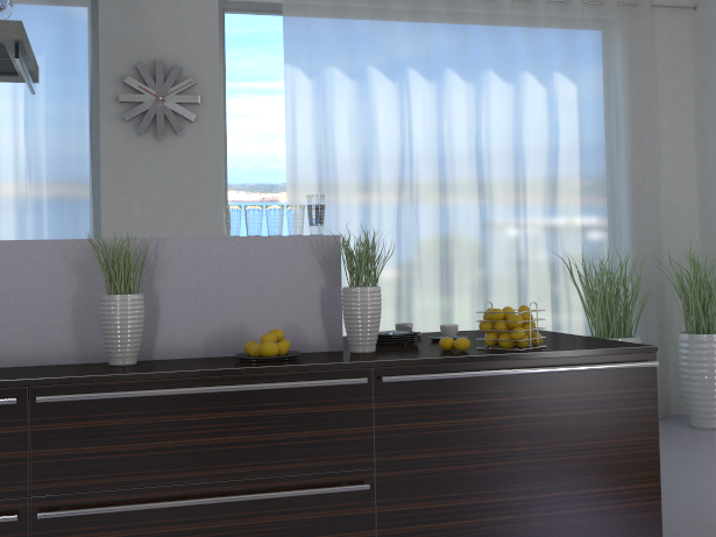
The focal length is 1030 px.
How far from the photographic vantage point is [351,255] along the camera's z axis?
3.89 meters

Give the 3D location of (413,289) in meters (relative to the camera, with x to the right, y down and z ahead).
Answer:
(0.39, 0.14, 7.17)

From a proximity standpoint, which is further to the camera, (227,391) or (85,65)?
(85,65)

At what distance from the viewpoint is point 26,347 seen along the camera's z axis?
3746 millimetres

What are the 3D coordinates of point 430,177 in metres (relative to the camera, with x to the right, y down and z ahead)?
(0.50, -0.63, 7.13)

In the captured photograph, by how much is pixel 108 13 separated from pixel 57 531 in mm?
4143

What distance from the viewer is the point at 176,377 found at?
11.2ft

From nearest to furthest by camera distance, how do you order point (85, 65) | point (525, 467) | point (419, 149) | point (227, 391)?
point (227, 391)
point (525, 467)
point (85, 65)
point (419, 149)

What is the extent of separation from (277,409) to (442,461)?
24.0 inches

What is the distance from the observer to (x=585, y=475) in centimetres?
372

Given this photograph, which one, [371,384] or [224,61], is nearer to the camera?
[371,384]

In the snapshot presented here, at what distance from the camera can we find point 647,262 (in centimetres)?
753

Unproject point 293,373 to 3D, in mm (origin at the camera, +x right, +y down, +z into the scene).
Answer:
(-211, 348, 3484)

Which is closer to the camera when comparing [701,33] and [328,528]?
[328,528]

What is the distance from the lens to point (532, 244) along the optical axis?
7353 mm

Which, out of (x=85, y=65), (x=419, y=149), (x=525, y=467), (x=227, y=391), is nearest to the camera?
(x=227, y=391)

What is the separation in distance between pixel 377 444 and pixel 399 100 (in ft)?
13.0

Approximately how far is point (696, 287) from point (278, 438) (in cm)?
452

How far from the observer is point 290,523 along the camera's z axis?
3.48m

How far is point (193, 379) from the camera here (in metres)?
3.41

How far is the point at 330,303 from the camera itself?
157 inches

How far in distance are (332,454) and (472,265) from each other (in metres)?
3.86

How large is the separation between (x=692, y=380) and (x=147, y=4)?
14.4 ft
